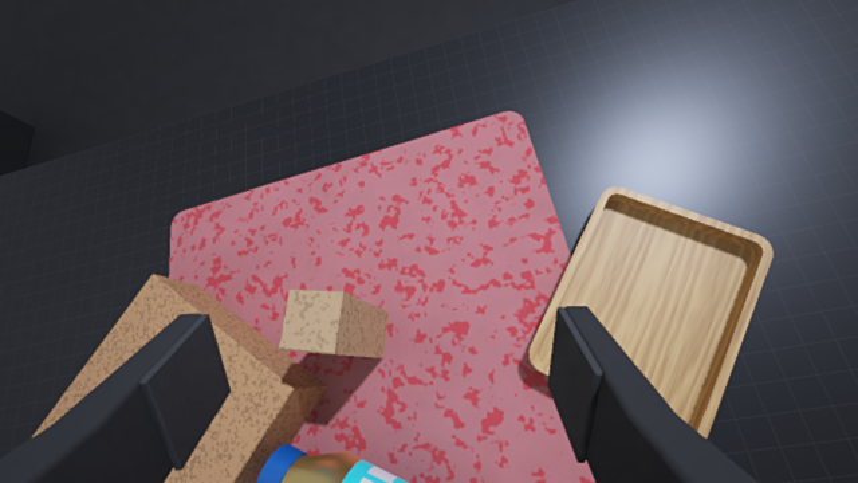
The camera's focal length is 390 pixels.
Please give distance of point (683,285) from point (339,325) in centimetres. 20.0
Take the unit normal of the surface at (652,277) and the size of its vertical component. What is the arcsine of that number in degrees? 90
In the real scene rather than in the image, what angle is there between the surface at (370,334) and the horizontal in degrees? 90
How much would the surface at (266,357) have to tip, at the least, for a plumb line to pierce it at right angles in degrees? 89
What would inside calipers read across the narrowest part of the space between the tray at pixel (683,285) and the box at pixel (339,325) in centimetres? 9.4
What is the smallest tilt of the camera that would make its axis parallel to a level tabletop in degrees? 68
